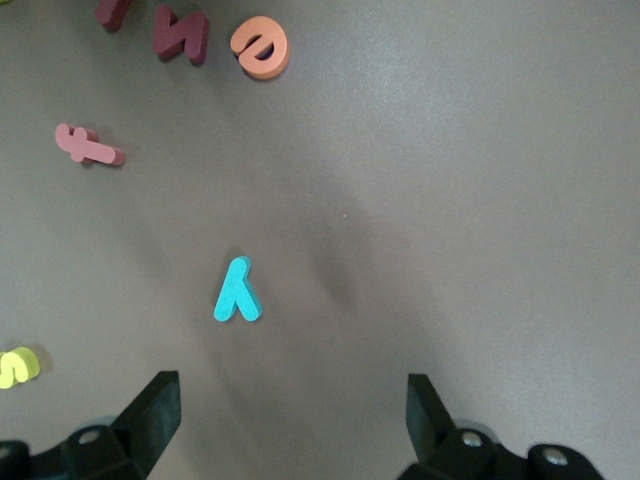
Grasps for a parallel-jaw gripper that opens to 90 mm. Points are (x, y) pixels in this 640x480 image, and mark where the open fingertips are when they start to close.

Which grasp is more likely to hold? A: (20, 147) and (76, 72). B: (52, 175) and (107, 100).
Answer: B

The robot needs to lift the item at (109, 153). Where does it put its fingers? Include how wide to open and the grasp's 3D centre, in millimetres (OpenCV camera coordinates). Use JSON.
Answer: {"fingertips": [[76, 180], [108, 116]], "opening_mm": 38, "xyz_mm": [-120, -48, 200]}

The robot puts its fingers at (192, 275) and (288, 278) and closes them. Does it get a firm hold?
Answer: Yes

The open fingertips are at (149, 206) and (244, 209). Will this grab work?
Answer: No

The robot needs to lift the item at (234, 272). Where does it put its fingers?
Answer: [[195, 291], [279, 282]]

